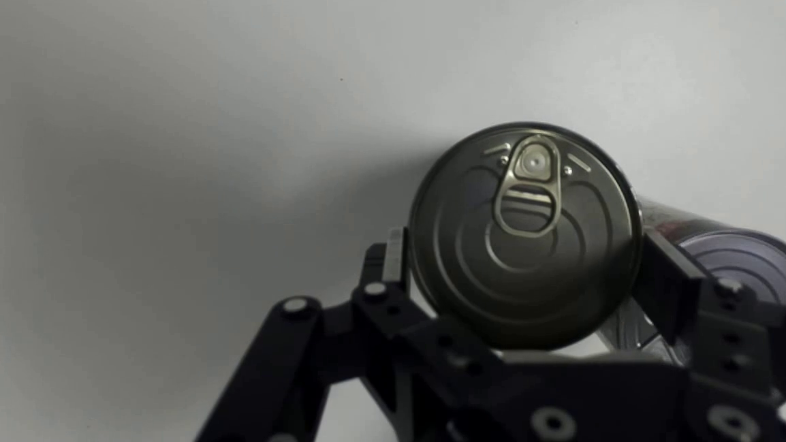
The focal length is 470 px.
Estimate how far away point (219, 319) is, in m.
0.278
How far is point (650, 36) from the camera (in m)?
0.254
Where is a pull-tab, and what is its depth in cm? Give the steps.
Position in the image: (531, 180)
Opposite edges: (527, 137), (527, 237)
Size in pixels = 237 - 137 = 100 px
True size ≈ 3.1 cm
Distance = focal length * true size / size in pixels = 470 * 3.1 / 100 = 14.6 cm
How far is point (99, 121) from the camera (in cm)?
26.2
